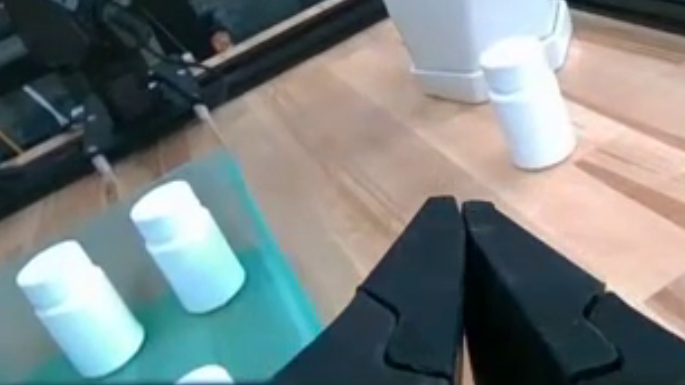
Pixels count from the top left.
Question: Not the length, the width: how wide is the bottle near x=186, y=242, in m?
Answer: 0.040 m

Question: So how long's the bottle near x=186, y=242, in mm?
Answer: About 79 mm, I think.

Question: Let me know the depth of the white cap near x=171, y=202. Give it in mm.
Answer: It's 410 mm away.

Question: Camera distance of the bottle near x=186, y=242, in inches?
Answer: Around 16.1 in.

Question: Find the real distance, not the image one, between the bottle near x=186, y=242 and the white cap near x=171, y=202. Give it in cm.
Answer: Roughly 2.4 cm in a straight line.

